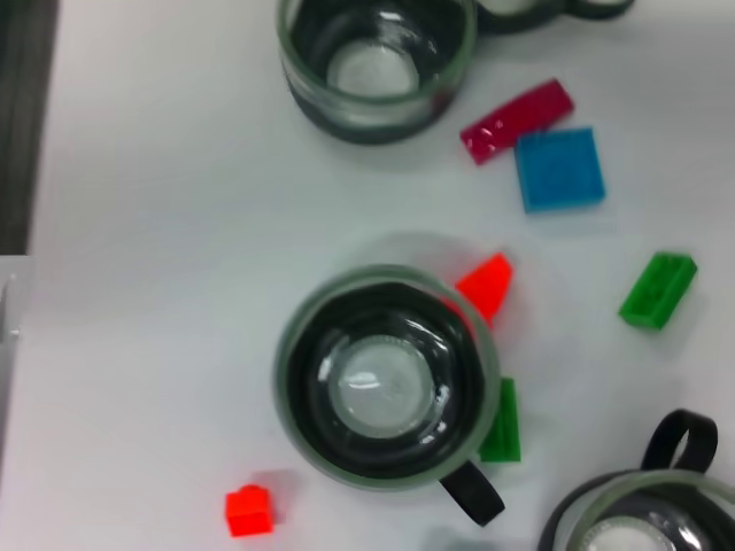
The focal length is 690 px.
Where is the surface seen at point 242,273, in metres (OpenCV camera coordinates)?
(-0.060, -0.002, 0.318)

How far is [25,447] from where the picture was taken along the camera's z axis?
0.296 metres

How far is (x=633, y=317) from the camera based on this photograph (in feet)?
1.016

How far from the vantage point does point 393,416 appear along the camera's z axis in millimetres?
300

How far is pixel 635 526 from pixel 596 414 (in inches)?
1.84

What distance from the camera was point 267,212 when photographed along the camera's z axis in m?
0.326

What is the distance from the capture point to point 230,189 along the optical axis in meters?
0.328

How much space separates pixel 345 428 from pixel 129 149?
16.7cm

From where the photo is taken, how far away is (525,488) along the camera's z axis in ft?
0.969

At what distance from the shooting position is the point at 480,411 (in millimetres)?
291

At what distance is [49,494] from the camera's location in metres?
0.291

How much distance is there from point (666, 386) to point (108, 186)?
26.9 cm

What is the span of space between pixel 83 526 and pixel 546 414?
0.653 feet

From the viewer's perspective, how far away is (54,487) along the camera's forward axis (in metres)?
0.292

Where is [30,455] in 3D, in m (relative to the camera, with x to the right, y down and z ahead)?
(-0.145, 0.075, 0.295)

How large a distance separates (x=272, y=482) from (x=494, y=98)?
20.6cm

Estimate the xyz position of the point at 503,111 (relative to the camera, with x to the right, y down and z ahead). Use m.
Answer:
(0.062, -0.080, 0.335)

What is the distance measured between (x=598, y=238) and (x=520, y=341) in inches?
2.46
